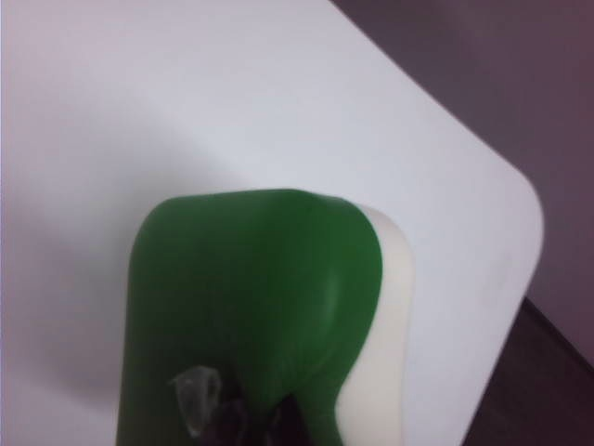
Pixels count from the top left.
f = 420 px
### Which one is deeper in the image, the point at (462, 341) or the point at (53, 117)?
the point at (462, 341)

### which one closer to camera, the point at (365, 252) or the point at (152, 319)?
the point at (365, 252)

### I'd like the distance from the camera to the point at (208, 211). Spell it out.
eleven centimetres

